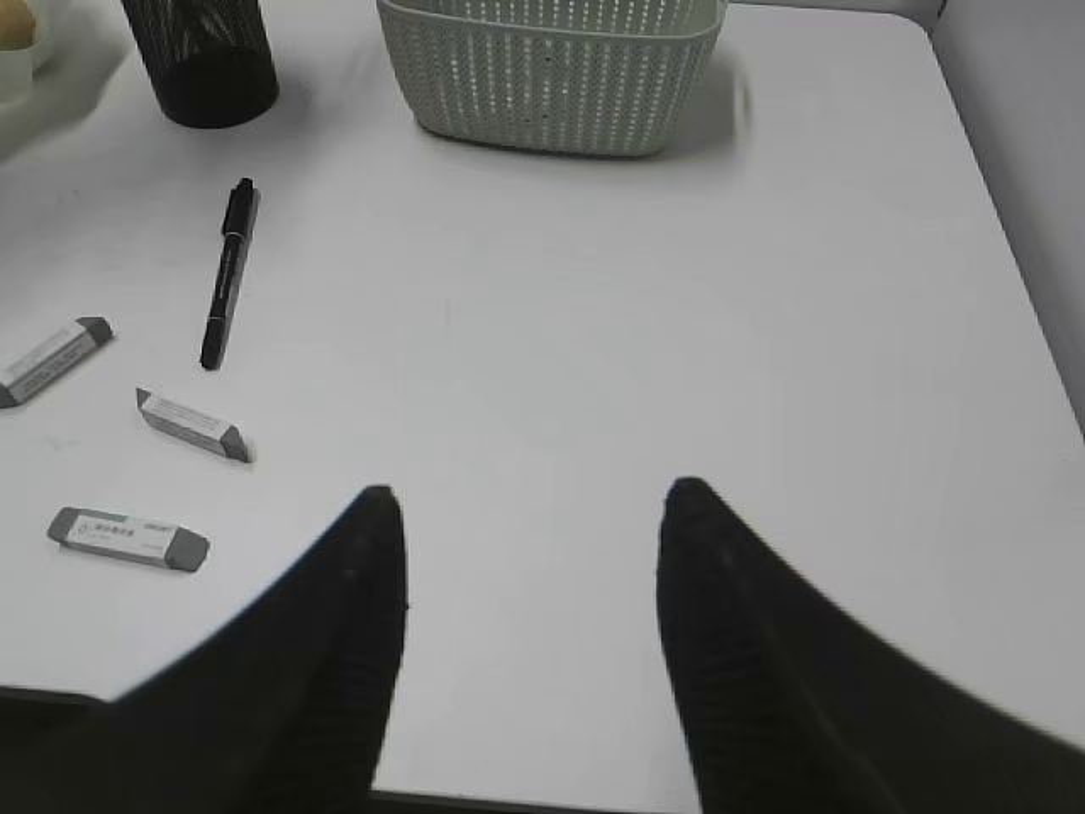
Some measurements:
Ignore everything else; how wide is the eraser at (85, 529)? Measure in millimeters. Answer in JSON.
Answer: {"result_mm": 17}
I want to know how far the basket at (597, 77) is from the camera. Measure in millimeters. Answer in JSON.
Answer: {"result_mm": 466}
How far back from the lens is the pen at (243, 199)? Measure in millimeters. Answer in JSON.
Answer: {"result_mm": 477}
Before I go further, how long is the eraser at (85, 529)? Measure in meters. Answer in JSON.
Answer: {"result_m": 0.064}
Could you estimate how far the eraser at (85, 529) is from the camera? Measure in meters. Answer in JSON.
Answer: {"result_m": 0.347}
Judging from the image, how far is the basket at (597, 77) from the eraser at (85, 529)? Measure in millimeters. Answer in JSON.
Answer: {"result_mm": 340}
